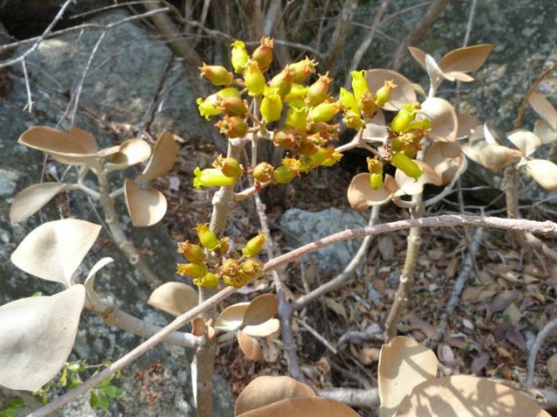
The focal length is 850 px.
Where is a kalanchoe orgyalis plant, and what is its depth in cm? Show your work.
Position in the image: (99, 167)
Edges: (19, 142), (169, 170)
Span in the image = √((169 - 19)² + (170 - 142)²) = 153 px
Actual span ≈ 18.5 cm
Distance = focal length · actual span / span in the image = 850 · 18.5 / 153 = 102.8 cm
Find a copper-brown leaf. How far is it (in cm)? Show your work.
Position in the image: (33, 199)
Edges: (10, 215), (62, 182)
Span in the image = √((62 - 10)² + (215 - 182)²) = 62 px
Actual span ≈ 7.5 cm
Distance = focal length · actual span / span in the image = 850 · 7.5 / 62 = 102.8 cm
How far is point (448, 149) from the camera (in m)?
1.01
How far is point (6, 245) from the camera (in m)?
1.23
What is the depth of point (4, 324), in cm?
78.9
